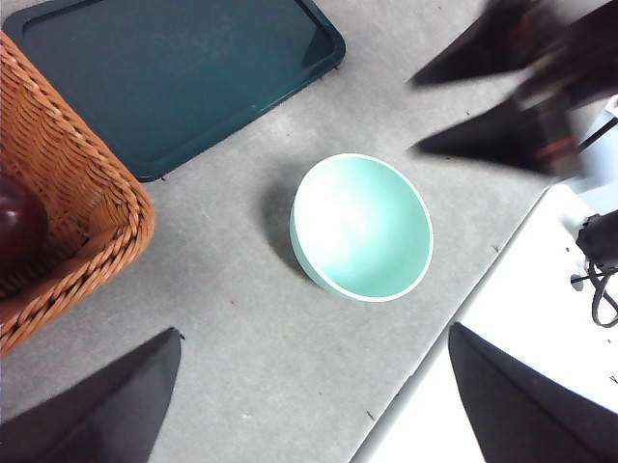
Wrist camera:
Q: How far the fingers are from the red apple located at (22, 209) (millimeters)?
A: 209
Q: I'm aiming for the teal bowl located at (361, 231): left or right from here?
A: right
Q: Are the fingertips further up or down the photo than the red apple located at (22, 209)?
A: down
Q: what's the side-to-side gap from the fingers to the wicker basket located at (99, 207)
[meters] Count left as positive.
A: 0.140
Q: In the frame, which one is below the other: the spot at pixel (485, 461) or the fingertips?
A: the spot at pixel (485, 461)
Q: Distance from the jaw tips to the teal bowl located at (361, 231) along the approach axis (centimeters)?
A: 26.9
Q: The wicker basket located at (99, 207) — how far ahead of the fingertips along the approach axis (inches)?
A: 6.5
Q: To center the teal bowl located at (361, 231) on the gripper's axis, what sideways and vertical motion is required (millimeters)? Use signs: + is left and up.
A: (-40, -69)
